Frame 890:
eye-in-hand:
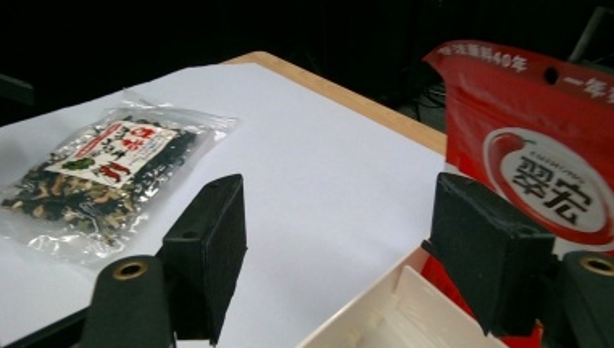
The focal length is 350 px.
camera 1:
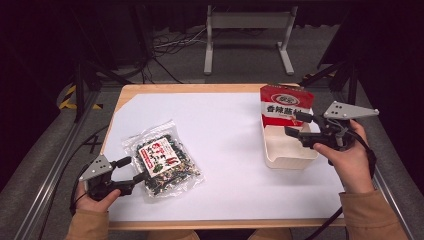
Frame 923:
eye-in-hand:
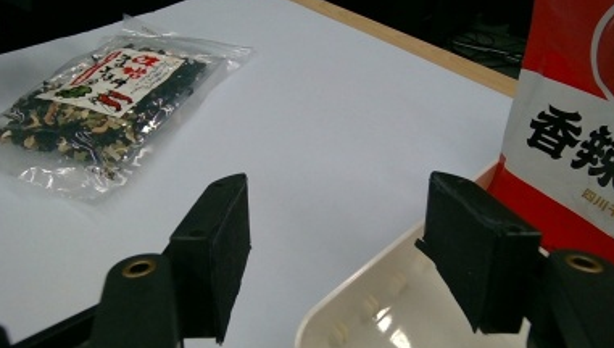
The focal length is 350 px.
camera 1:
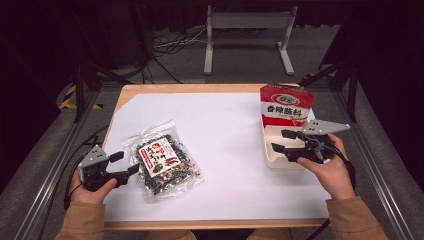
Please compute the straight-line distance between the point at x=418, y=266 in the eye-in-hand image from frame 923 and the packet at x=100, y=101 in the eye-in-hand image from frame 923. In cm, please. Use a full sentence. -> Going straight from the point at x=418, y=266 in the eye-in-hand image from frame 923 to the packet at x=100, y=101 in the eye-in-hand image from frame 923 covers 32.8 cm.
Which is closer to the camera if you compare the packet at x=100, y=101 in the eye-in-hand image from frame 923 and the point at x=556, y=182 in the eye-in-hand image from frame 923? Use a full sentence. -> Between the packet at x=100, y=101 in the eye-in-hand image from frame 923 and the point at x=556, y=182 in the eye-in-hand image from frame 923, the lens is nearest to the point at x=556, y=182 in the eye-in-hand image from frame 923.
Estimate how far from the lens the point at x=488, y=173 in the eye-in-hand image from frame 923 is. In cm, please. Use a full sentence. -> Measured from the camera, the point at x=488, y=173 in the eye-in-hand image from frame 923 is 23.8 cm away.
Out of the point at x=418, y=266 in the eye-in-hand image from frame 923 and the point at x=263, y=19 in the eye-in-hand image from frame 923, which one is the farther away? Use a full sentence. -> When the point at x=418, y=266 in the eye-in-hand image from frame 923 and the point at x=263, y=19 in the eye-in-hand image from frame 923 are compared by camera distance, the farther is the point at x=263, y=19 in the eye-in-hand image from frame 923.
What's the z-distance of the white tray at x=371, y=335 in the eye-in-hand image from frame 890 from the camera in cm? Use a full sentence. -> The depth of the white tray at x=371, y=335 in the eye-in-hand image from frame 890 is 27.8 cm.
